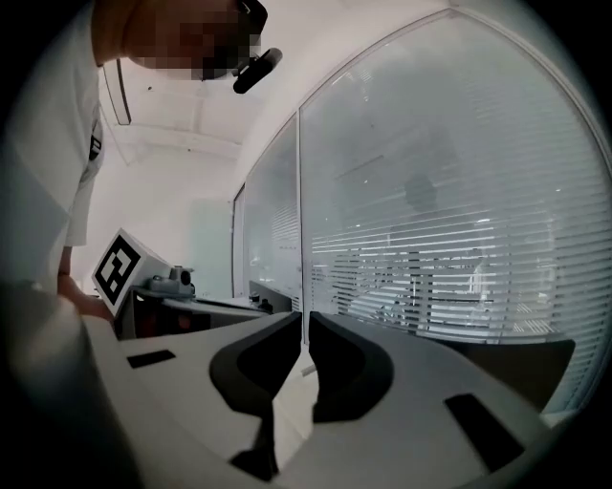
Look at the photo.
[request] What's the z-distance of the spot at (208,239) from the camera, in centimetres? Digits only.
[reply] 229.6
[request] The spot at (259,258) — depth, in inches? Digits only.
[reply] 49.9
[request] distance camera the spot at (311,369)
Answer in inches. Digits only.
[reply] 11.4
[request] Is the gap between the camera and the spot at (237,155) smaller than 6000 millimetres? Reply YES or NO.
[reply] YES.
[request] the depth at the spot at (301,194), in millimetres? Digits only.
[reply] 809
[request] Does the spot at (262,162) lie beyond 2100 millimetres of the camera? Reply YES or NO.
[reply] NO.
